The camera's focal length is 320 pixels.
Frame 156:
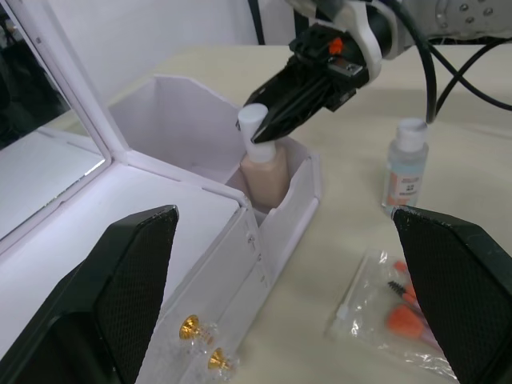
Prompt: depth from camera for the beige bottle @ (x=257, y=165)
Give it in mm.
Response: around 282 mm

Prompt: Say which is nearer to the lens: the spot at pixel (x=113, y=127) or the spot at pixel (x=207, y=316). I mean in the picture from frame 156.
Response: the spot at pixel (x=207, y=316)

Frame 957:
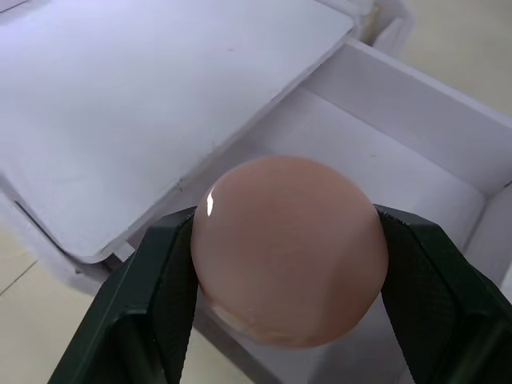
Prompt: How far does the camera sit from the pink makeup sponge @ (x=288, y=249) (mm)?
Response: around 76 mm

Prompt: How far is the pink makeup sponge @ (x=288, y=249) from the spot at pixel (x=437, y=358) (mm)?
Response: around 37 mm

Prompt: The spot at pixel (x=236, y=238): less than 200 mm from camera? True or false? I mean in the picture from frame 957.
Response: true

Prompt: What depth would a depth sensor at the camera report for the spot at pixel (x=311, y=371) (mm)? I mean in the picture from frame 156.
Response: around 232 mm

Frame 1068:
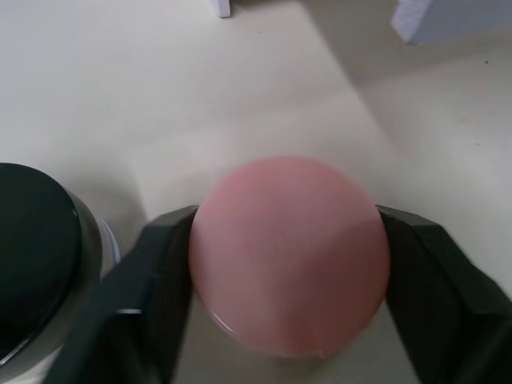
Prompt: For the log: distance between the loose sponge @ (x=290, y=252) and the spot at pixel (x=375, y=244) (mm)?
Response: around 23 mm

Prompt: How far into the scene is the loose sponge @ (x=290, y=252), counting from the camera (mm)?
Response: around 81 mm

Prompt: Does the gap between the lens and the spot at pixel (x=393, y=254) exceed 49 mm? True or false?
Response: true

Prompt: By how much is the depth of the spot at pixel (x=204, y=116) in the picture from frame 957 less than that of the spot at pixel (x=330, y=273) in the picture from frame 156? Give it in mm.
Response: 171 mm

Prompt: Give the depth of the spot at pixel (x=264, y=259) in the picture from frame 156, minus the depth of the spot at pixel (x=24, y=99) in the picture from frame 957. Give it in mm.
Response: 135 mm

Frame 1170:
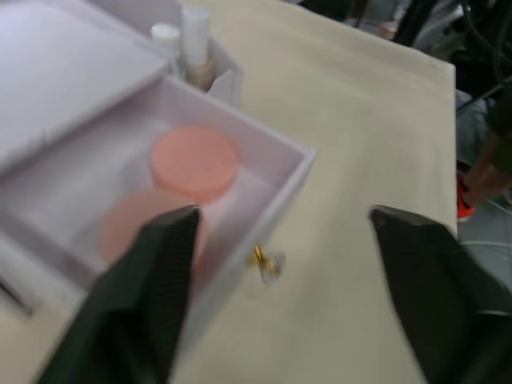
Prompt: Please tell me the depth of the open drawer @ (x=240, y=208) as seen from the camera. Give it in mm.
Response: around 205 mm

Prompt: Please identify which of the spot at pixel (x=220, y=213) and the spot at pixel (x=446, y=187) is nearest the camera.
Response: the spot at pixel (x=220, y=213)

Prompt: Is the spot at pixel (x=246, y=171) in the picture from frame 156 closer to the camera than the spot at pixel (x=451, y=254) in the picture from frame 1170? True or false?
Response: false

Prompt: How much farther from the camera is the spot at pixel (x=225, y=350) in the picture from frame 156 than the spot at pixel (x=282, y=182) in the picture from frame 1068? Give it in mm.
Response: 136 mm

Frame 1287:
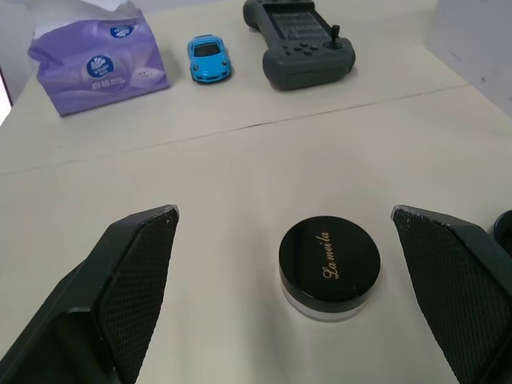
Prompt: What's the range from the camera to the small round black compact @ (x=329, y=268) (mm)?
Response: around 160 mm

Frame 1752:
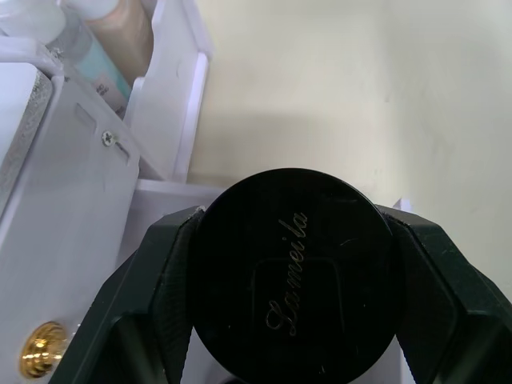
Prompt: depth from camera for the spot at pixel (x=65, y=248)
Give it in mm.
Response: around 95 mm

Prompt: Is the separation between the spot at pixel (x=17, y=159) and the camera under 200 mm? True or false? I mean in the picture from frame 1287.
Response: false

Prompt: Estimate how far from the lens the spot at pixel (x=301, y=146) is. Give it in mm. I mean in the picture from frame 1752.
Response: around 204 mm

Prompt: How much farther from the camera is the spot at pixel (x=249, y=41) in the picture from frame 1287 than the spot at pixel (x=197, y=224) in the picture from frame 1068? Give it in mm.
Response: 337 mm

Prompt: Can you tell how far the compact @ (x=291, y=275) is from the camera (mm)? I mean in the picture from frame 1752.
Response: around 72 mm

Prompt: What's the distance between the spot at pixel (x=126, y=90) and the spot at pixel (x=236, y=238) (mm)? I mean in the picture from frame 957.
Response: around 82 mm

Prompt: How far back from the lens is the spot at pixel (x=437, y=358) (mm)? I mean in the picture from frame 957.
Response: around 62 mm

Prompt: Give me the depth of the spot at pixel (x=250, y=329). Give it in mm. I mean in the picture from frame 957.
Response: around 71 mm

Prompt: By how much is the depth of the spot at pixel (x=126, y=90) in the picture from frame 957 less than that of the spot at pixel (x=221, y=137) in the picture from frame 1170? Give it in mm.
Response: 92 mm

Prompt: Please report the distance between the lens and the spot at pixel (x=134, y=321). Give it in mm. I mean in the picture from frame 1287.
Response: around 68 mm

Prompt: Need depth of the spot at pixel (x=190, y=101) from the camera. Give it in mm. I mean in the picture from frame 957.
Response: around 120 mm

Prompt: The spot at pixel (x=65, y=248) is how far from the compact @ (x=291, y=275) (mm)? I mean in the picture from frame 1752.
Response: around 69 mm

